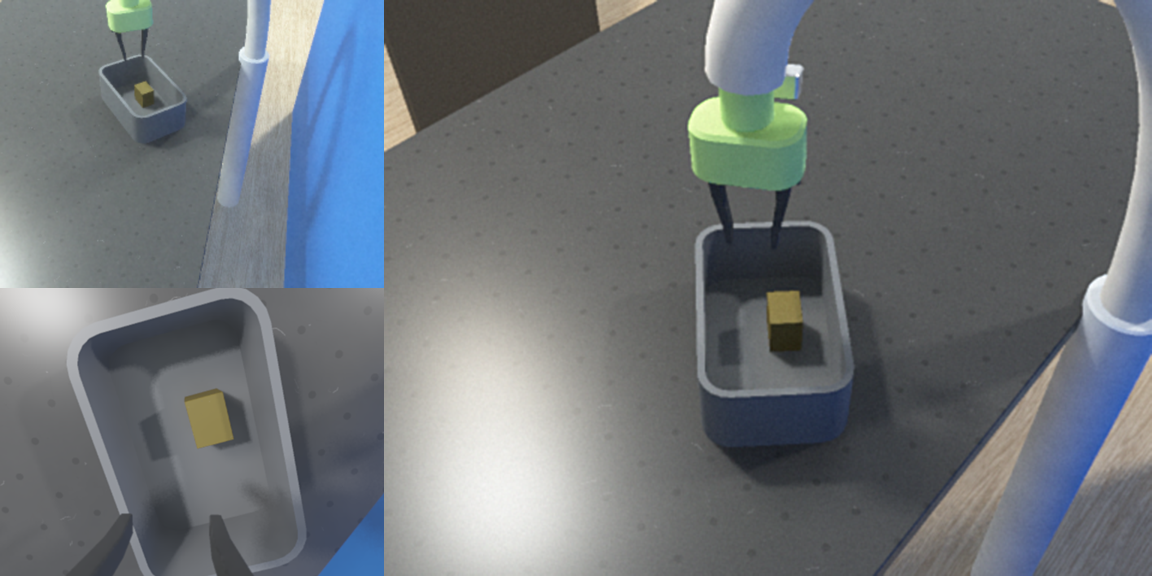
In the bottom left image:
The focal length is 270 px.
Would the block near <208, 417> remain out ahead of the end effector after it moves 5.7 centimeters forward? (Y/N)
Y
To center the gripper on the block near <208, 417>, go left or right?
Right for the block near <208, 417>.
